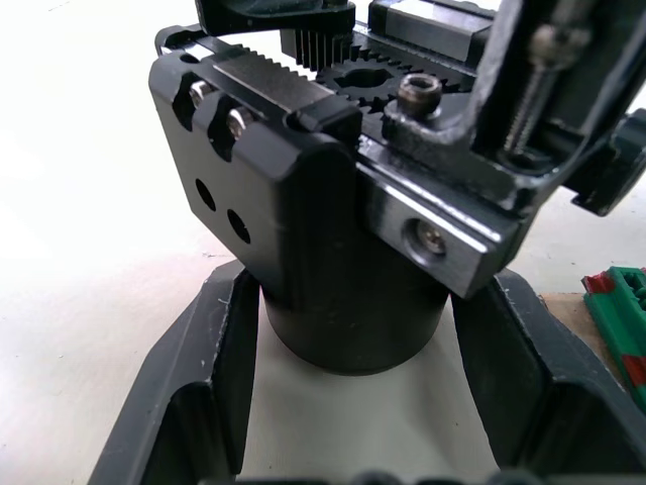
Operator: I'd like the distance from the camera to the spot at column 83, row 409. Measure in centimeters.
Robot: 8.6
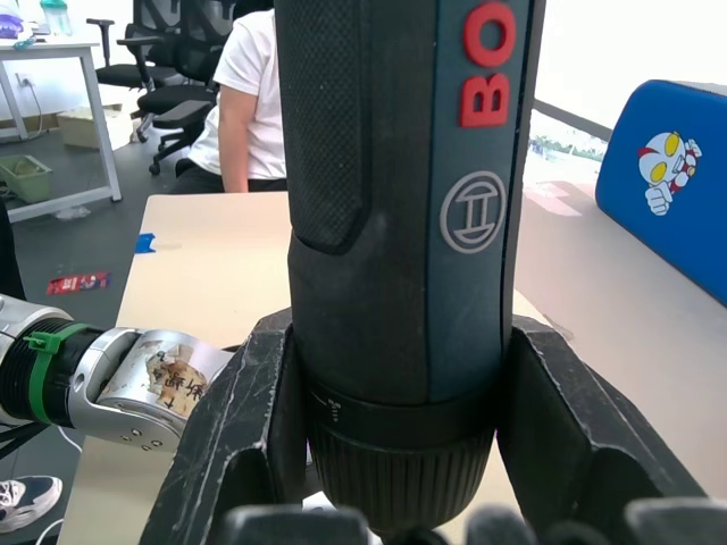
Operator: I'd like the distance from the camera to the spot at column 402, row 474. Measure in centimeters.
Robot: 7.4
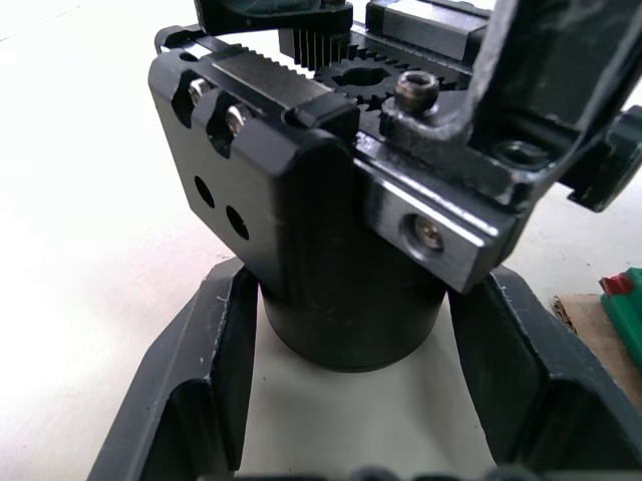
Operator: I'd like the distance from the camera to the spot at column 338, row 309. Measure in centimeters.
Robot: 7.2
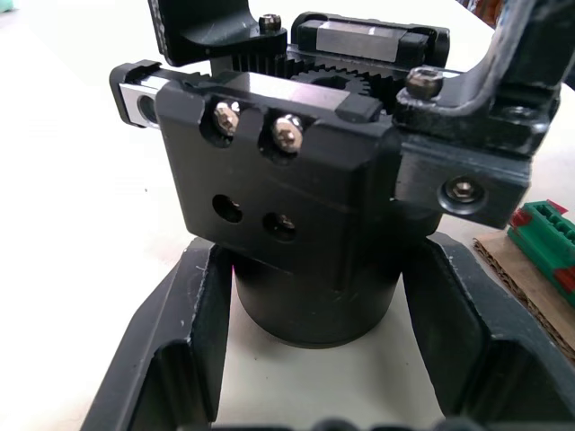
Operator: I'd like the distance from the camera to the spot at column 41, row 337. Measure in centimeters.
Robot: 9.4
